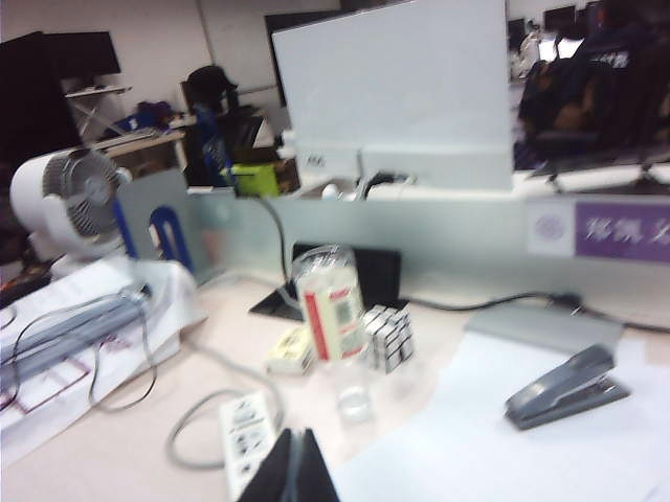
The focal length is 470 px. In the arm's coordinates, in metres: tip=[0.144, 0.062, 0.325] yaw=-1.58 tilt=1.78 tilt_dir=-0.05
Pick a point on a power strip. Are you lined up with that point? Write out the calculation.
Power strip: at (246, 440)
Where the gripper would land, going straight down: below the image
Error right in the image ≈ -0.138 m
Error up in the image ≈ 0.318 m
Image right, in the arm's axes = (cos(yaw), sin(yaw)) = (cos(-1.58), sin(-1.58)) = (-0.009, -1.000)
Image up, in the arm's axes = (-sin(yaw), cos(yaw)) = (1.000, -0.009)
Move = error right * image right + error up * image up = -0.138 * (-0.009, -1.000) + 0.318 * (1.000, -0.009) = (0.319, 0.135) m
Goal = tip + move = (0.144, 0.062) + (0.319, 0.135) = (0.463, 0.197) m
Distance to move = sqrt(0.319^2 + 0.135^2) = 0.346 m
Lined up (within 0.02 m)? 0.346 >= 0.02, so no
